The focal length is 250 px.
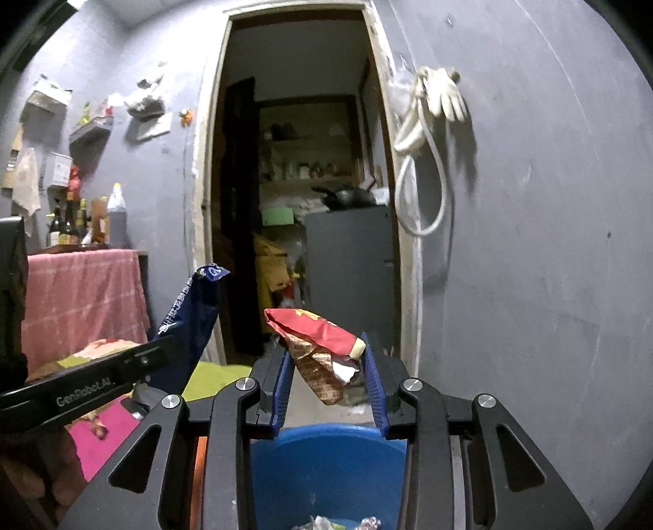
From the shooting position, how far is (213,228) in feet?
2.739

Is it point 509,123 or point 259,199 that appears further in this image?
point 259,199

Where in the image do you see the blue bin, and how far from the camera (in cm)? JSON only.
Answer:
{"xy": [327, 452], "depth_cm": 33.8}

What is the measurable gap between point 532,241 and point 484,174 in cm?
22.6

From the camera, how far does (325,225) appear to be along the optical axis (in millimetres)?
1122

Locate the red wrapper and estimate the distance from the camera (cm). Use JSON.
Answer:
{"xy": [322, 339], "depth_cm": 10.8}

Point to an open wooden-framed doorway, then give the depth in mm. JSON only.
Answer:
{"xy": [311, 204], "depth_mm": 1996}

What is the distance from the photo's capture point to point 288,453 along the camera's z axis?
322 mm

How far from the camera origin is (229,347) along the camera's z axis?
2.987 feet

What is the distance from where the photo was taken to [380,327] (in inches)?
46.11

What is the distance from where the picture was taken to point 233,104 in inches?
54.91

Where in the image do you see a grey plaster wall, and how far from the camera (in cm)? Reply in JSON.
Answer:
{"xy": [530, 244], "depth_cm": 37.2}

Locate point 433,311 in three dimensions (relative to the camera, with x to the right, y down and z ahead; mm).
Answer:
(371, 135, 792)

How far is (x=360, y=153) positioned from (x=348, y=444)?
1996 mm

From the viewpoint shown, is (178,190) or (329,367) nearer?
(329,367)

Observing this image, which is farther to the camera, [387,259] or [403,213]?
[387,259]

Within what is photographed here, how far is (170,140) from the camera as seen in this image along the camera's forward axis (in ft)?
2.341

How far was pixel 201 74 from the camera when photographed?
0.689 meters

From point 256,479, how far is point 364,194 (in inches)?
52.31

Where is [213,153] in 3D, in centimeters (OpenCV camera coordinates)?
(-41.6, -44.6, 80.5)

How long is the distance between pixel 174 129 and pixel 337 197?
2.935ft
